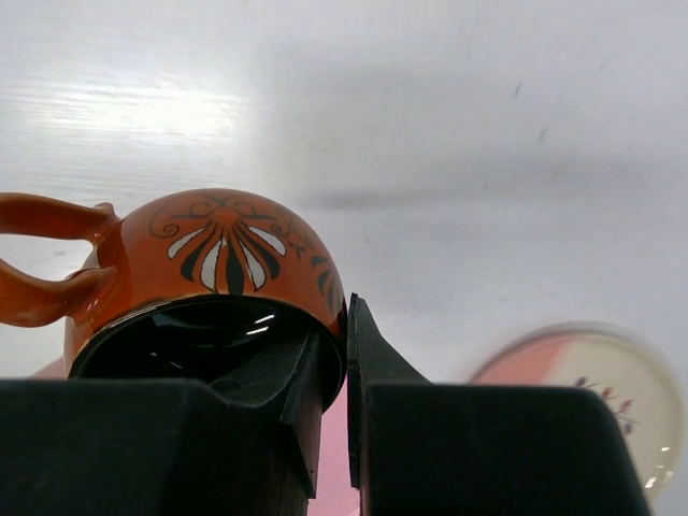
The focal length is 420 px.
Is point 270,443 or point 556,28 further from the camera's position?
point 556,28

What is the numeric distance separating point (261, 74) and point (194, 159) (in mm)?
69

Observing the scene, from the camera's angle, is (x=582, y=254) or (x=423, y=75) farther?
(x=582, y=254)

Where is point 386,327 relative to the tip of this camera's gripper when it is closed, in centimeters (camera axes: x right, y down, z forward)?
(3.1, 3.5, 16.5)

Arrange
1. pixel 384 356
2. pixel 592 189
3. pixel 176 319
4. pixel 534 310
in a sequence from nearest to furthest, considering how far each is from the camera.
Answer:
pixel 384 356, pixel 176 319, pixel 592 189, pixel 534 310

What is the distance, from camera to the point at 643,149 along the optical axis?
0.967 feet

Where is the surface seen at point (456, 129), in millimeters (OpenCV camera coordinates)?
(69, -84, 280)

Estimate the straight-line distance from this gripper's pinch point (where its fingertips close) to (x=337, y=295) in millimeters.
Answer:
23

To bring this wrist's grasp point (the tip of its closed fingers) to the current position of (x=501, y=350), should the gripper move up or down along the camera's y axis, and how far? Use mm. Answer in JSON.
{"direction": "down", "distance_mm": 55}

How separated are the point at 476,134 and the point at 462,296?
0.12 metres

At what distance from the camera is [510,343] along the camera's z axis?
0.33 m

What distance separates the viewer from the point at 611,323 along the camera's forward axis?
0.33 m

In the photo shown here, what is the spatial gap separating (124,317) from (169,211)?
0.03 metres

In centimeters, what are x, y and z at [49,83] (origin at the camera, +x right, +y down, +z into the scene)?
(-18.3, -10.5, 25.3)

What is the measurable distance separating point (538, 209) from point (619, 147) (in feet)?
0.23

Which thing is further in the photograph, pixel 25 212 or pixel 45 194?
pixel 45 194

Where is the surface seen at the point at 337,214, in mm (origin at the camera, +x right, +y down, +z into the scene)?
(-10, -28, 289)

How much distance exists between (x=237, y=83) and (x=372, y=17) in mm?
93

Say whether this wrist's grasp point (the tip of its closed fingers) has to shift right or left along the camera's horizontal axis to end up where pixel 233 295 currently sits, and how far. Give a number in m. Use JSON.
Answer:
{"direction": "left", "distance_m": 0.021}

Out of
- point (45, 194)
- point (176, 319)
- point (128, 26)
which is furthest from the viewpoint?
point (45, 194)

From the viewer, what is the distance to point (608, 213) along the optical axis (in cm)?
30.5

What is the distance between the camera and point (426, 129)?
0.28 metres

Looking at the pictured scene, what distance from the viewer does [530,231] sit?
0.996ft

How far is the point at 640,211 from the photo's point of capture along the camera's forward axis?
12.08 inches

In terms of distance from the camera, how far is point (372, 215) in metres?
0.29

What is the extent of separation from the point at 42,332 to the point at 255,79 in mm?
230

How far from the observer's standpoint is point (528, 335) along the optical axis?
1.067 feet
